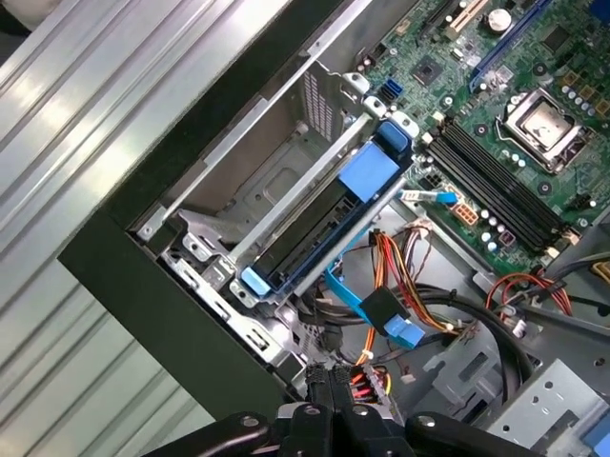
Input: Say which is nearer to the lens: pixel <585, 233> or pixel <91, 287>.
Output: pixel <91, 287>
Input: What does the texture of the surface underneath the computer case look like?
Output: It is silvery metal with long, straight parallel ridges and grooves.
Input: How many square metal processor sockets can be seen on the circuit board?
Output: One.
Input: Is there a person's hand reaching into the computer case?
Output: No, there isn't.
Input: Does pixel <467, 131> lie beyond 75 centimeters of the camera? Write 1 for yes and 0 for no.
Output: 0
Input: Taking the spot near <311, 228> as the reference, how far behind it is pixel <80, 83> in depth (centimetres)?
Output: 17.3 centimeters
